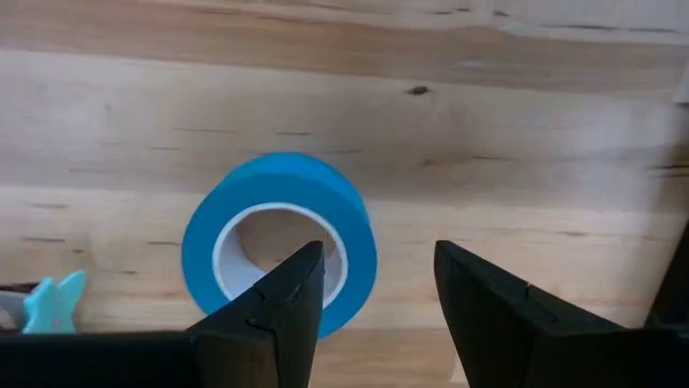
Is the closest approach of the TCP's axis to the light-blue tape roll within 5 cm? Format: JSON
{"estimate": true}

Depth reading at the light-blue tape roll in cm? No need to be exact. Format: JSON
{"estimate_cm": 10}

